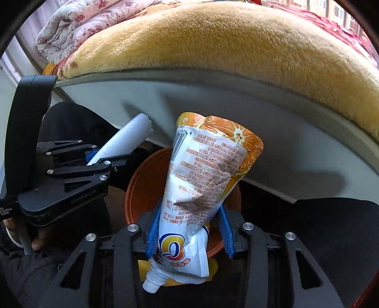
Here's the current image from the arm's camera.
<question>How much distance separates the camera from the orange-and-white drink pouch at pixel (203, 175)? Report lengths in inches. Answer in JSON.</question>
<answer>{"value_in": 3.2}</answer>
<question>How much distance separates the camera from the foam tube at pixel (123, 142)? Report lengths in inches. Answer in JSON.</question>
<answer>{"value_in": 5.9}</answer>
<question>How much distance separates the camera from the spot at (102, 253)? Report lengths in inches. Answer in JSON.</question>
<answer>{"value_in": 2.3}</answer>
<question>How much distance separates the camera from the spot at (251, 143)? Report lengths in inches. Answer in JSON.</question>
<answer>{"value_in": 3.2}</answer>
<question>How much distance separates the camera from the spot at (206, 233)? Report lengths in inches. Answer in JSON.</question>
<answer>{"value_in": 4.0}</answer>
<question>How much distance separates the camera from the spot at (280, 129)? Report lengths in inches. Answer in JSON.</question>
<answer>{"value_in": 6.5}</answer>
